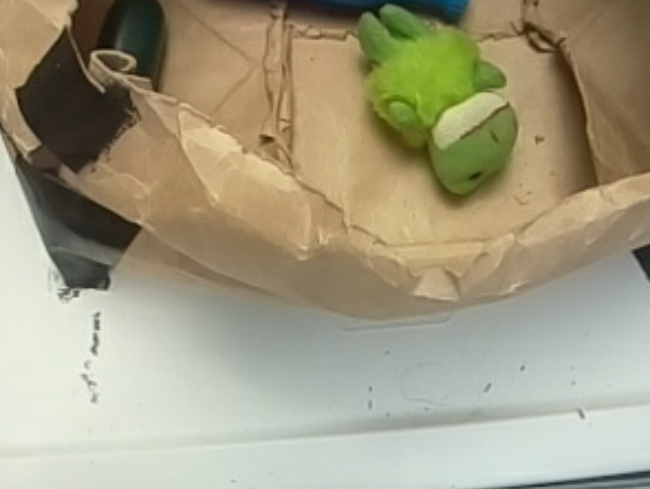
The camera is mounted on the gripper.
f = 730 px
[request] In this picture, how far from the camera is the spot at (x=611, y=238), in centimeters? Return JSON.
[reply] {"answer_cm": 17.0}
[request] In this picture, how far from the camera is the spot at (x=269, y=80), in centimeters? Return JSON.
[reply] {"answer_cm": 29.4}
[request] In this picture, how far from the camera is the spot at (x=287, y=355), in centimeters? Return JSON.
[reply] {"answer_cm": 28.3}
[request] In this picture, how far from the camera is the spot at (x=183, y=335), in centimeters? Return JSON.
[reply] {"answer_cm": 28.4}
[request] In this picture, how far from the camera is the spot at (x=221, y=382), in centimeters? Return JSON.
[reply] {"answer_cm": 28.1}
[request] In this picture, how far from the camera is the spot at (x=505, y=360), in centimeters? Return JSON.
[reply] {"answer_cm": 28.3}
